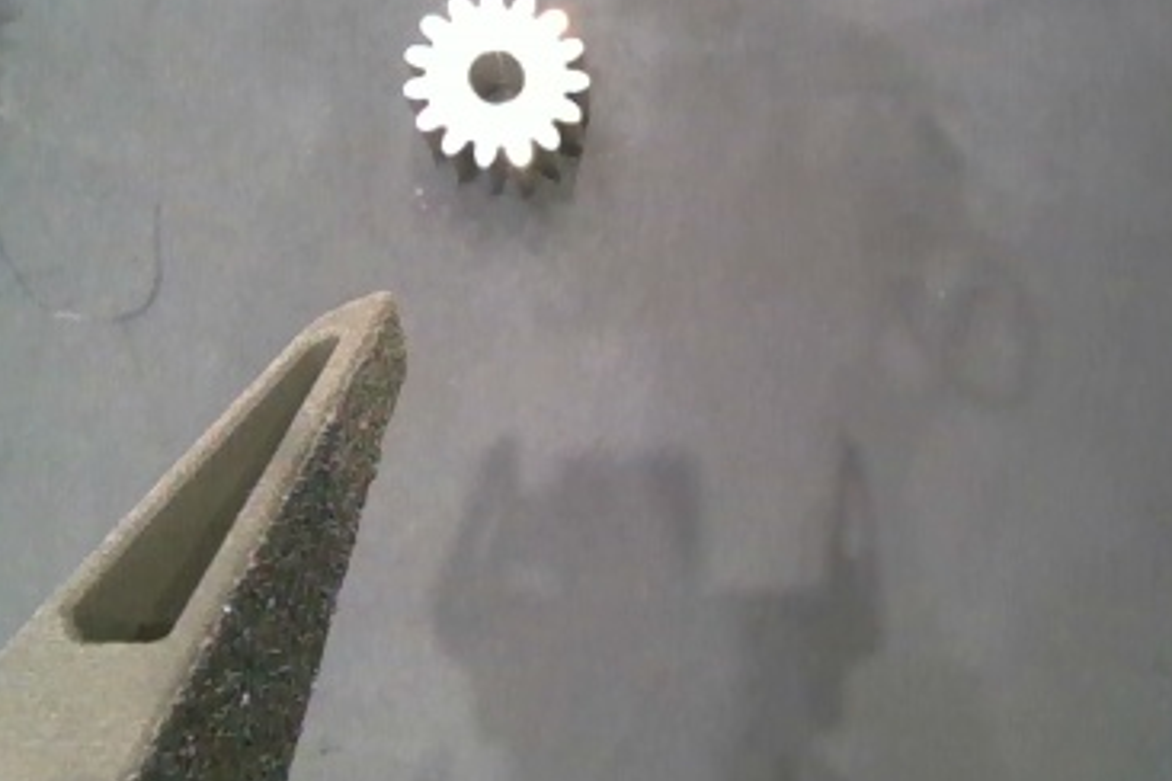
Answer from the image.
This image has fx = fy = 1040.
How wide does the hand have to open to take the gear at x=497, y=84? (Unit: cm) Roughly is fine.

5 cm

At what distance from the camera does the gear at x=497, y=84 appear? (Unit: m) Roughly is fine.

0.30 m

